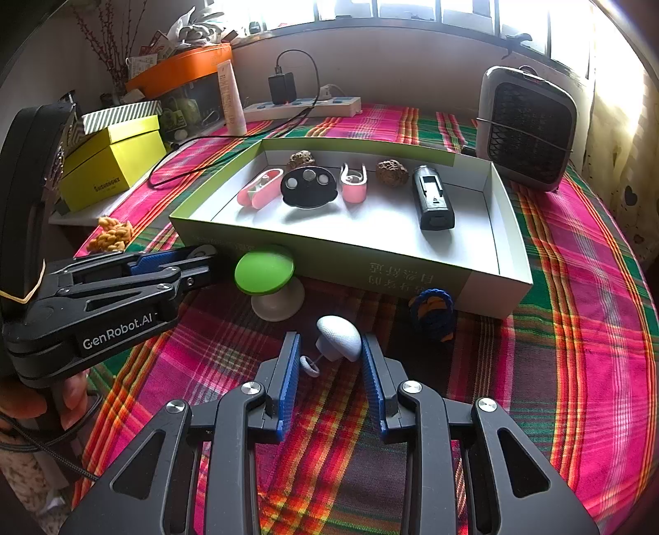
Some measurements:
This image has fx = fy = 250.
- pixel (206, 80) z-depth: 405 millimetres
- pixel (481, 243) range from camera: 162 millimetres
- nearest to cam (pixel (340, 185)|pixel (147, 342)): pixel (147, 342)
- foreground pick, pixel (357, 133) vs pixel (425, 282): pixel (425, 282)
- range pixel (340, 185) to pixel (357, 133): 142 millimetres
